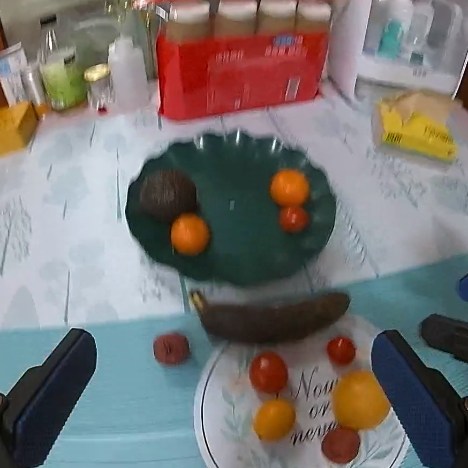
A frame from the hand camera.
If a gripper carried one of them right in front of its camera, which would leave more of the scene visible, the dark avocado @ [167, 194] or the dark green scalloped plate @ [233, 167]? the dark avocado
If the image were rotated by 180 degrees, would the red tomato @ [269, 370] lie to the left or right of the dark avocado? left
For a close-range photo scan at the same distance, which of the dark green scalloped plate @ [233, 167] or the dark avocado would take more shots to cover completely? the dark green scalloped plate
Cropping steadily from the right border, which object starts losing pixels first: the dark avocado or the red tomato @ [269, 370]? the red tomato
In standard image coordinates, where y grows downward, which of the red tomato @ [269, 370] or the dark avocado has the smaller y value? the dark avocado
